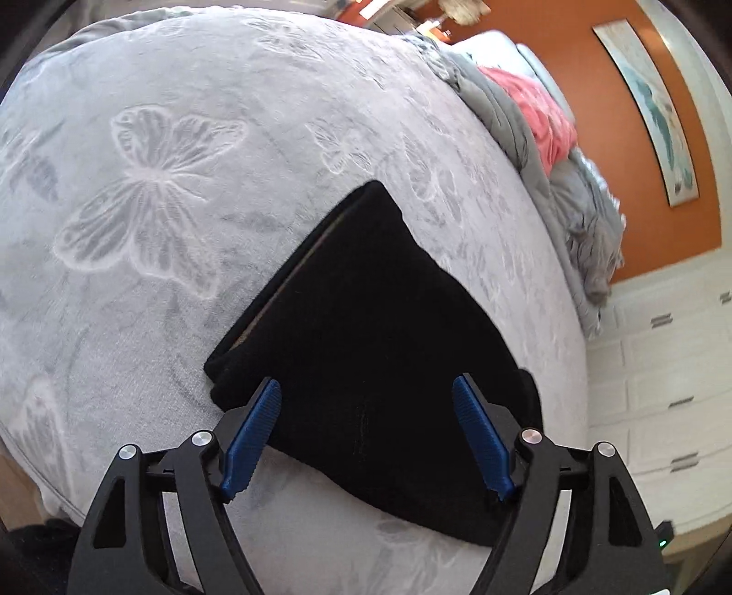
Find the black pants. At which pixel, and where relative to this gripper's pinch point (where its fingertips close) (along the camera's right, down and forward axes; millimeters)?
(366,330), offset (0, -21, 43)

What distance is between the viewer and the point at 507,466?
6.2 centimetres

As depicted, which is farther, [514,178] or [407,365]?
[514,178]

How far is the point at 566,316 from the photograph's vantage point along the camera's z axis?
2.809 feet

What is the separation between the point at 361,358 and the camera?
0.555 ft

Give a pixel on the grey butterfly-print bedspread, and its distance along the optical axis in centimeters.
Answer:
(160, 192), 11.4 centimeters

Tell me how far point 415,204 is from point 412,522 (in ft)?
0.954

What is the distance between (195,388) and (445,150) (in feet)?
1.478

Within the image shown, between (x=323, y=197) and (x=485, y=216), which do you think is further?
(x=485, y=216)

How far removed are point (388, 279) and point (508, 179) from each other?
2.517 feet

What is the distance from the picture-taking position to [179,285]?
0.380 ft

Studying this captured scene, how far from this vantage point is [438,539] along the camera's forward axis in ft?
0.612

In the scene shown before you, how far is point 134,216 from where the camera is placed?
0.336 ft

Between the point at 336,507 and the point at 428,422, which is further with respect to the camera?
the point at 428,422

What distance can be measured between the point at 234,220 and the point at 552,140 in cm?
135.6

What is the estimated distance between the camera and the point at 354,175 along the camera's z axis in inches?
8.69

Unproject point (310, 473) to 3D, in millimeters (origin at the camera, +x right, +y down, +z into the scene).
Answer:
(-31, 92, 137)

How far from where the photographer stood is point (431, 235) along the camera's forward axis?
11.04 inches

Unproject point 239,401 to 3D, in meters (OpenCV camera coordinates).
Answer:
(-0.058, 0.043, 0.115)
